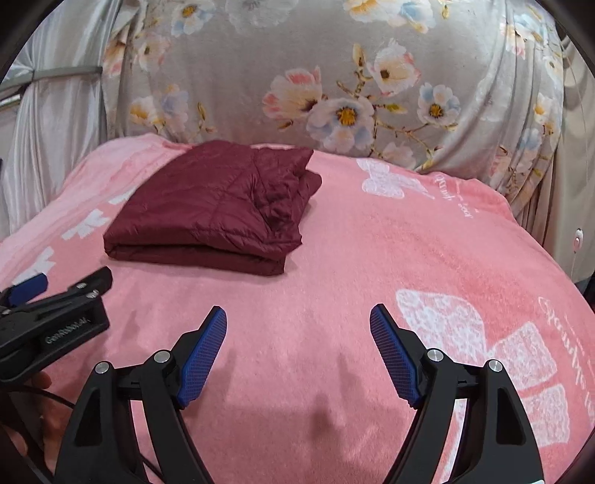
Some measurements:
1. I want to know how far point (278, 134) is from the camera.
Depth: 67.7 centimeters.
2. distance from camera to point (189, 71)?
Roughly 51.1 centimeters from the viewpoint.
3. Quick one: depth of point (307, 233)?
32.3 centimeters, roughly.
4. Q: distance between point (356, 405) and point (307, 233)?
They're about 23.4 centimeters apart.
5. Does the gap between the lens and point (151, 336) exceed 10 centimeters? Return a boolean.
true
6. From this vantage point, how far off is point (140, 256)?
Looks like 22.8 centimeters.
